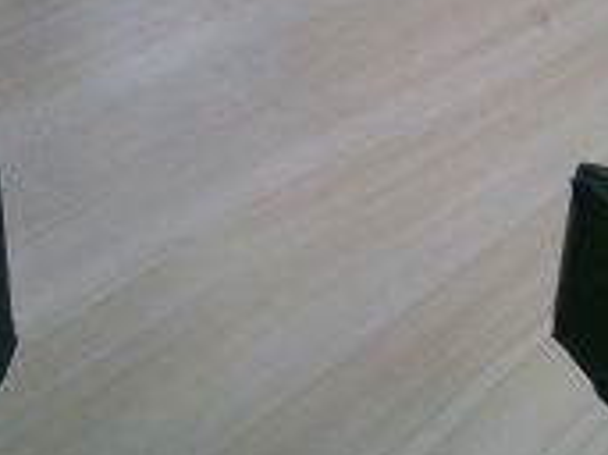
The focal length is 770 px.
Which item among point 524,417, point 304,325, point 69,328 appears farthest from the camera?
point 524,417

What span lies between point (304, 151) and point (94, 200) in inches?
2.04

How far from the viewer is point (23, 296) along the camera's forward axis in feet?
0.493

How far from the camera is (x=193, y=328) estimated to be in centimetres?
16.4

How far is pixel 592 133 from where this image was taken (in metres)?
0.225

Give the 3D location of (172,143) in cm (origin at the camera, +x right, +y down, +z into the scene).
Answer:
(-3.0, -1.9, 17.0)

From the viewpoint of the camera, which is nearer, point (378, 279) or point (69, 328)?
point (69, 328)

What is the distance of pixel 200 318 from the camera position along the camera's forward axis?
165mm

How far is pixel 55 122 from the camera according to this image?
6.28 inches

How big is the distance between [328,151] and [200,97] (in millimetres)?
34

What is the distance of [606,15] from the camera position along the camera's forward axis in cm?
23.8

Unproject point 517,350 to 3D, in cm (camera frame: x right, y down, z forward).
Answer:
(5.1, 2.9, 19.9)

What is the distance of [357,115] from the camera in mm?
193

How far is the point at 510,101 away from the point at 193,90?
0.090 meters

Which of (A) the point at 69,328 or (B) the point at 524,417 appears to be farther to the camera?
(B) the point at 524,417

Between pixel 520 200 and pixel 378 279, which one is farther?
pixel 520 200

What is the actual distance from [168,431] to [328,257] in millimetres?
53

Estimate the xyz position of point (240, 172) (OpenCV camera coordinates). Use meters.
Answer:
(-0.015, -0.013, 0.176)

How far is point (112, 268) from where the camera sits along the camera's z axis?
15.9cm

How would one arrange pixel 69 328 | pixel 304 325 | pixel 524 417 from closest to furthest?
pixel 69 328 → pixel 304 325 → pixel 524 417

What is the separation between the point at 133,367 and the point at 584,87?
15.1 centimetres

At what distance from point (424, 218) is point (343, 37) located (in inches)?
1.96

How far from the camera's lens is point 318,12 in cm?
19.4
